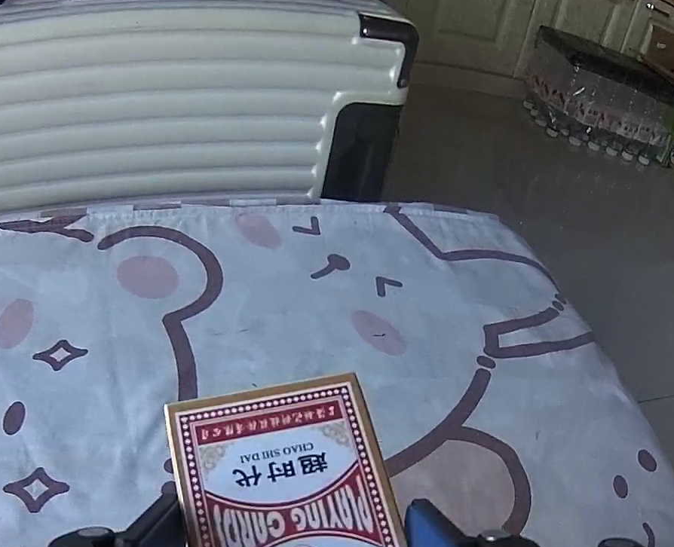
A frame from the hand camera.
How far is point <661, 51> from me, looking through this camera? Report lengths in cm.
140.7 centimetres

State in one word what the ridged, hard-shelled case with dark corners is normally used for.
Travel

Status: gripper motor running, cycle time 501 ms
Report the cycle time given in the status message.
501 ms

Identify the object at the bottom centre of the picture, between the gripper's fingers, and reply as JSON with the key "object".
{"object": "box of playing cards"}

Estimate the distance that separates the card box at <298, 527> and point <547, 348>. Report lengths in cm.
34.0 centimetres

Looking at this photo, is point <547, 348> farther from the camera than the card box at <298, 527>? Write 1 for yes and 0 for no.
1

depth from camera for point <601, 139>
Report lengths in cm.
130.2 centimetres

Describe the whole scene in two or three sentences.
A red, white and gold box of playing cards is seen upside down between dark gripper fingers, above a pale cloth printed with cartoon animal faces and star shapes. A cream, ridged suitcase with dark corners stands behind the cloth. In the background there is a shiny tiled floor, pale cabinets and a plastic-wrapped pack of bottles.

